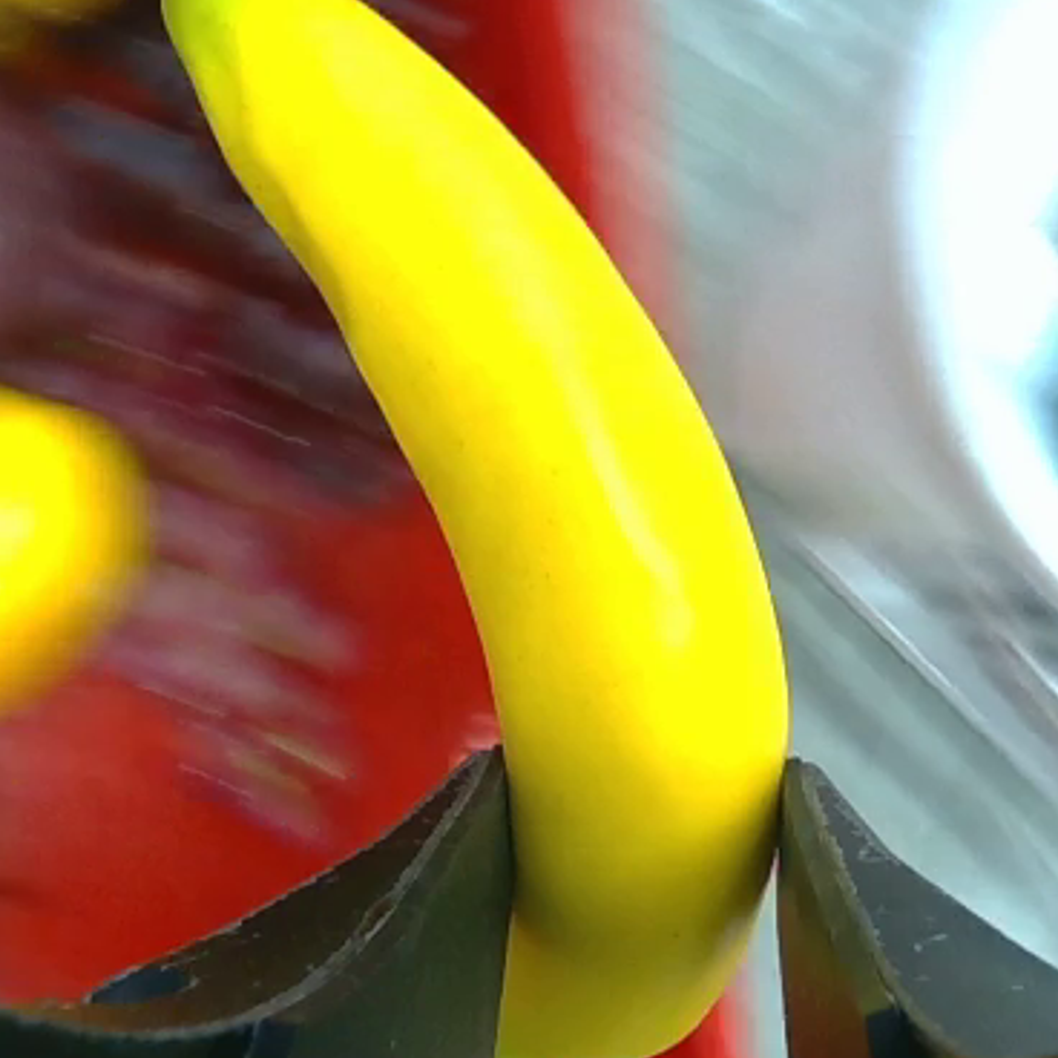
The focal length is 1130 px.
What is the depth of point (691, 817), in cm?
12.9
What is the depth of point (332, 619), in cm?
32.0
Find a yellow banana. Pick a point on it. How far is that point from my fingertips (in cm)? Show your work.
Where the fingertips would meet: pixel (652, 782), depth ≈ 14.9 cm
Yellow banana: pixel (530, 441), depth ≈ 12.1 cm
Ahead = object depth - fingertip depth = 12.1 - 14.9 = -2.8 cm
Right of the fingertips ≈ -1.2 cm
Down from the fingertips ≈ -4.0 cm
Total distance = sqrt(ahead^2 + right^2 + down^2) = sqrt((-2.8)^2 + (-1.2)^2 + (-4.0)^2) = 5.0 cm
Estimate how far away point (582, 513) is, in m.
0.121
